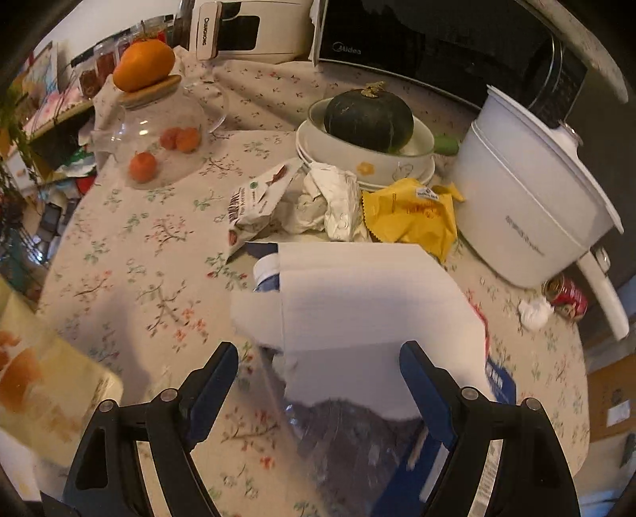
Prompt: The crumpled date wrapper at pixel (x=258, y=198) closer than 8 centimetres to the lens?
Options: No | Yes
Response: No

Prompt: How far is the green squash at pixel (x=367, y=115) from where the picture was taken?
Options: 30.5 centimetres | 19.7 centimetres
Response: 19.7 centimetres

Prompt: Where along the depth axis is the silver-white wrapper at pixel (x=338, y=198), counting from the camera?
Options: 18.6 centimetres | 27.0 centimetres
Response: 18.6 centimetres

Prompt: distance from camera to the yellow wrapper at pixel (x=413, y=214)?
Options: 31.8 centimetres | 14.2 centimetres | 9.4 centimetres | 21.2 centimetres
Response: 21.2 centimetres

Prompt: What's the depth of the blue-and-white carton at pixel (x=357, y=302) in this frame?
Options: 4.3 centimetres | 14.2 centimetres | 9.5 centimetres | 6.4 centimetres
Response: 14.2 centimetres

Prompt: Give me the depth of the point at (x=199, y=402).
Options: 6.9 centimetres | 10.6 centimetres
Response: 6.9 centimetres

